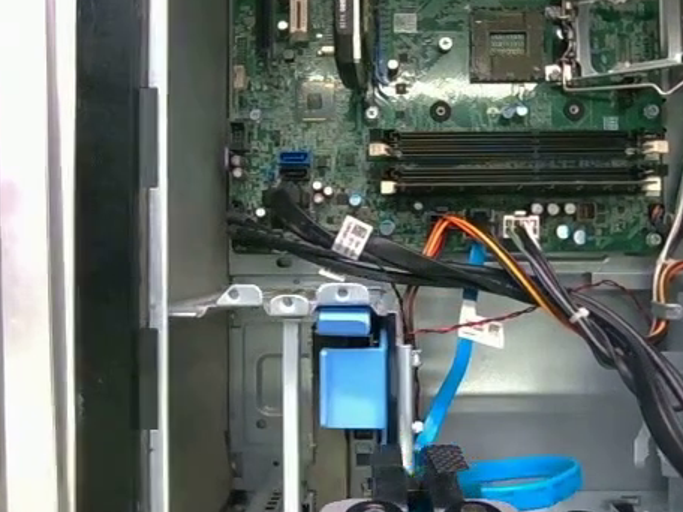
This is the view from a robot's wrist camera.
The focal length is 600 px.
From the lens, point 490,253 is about 29.2 cm away.
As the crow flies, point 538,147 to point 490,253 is 7.2 cm.
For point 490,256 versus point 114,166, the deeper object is point 490,256.
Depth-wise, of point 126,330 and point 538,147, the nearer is point 126,330.
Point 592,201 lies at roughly 32.1 cm from the camera.
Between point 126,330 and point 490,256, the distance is 17.7 cm.
